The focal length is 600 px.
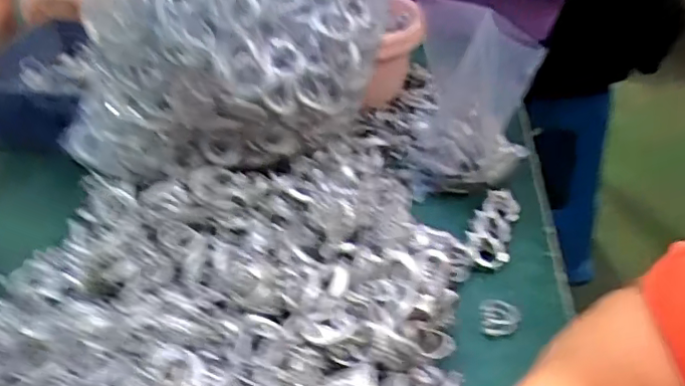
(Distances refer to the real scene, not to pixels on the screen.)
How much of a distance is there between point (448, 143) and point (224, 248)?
0.233m

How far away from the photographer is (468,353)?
38.7 cm

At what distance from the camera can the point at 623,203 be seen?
5.446 ft

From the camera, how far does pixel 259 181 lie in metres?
0.437

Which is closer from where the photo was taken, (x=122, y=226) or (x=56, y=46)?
(x=122, y=226)

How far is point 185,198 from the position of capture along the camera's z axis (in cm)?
42.7

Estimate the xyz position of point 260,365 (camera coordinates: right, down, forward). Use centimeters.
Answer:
(-4.5, 9.4, 32.4)

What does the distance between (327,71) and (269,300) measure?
0.161 meters

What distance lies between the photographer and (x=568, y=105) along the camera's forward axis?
1184mm

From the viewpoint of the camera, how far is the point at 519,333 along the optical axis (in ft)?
1.316

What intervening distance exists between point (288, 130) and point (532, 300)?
21.6 cm

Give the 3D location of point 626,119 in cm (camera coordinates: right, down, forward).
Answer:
(77.3, -20.1, 159.9)

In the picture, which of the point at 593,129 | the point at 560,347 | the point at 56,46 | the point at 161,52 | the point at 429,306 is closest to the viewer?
the point at 560,347

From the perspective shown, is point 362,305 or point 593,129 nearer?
point 362,305

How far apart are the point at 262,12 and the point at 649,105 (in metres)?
1.524

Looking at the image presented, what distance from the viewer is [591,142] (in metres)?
1.271

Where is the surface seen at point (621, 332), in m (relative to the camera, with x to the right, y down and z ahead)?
(0.151, 0.075, 0.315)

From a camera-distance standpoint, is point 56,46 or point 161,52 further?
point 56,46

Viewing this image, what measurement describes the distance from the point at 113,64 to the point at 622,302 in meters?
0.360

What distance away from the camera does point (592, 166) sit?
4.263 ft

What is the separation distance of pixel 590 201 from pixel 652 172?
1.685 ft

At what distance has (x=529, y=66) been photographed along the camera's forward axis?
432mm

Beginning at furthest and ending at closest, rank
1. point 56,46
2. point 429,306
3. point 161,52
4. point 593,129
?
point 593,129 → point 56,46 → point 161,52 → point 429,306
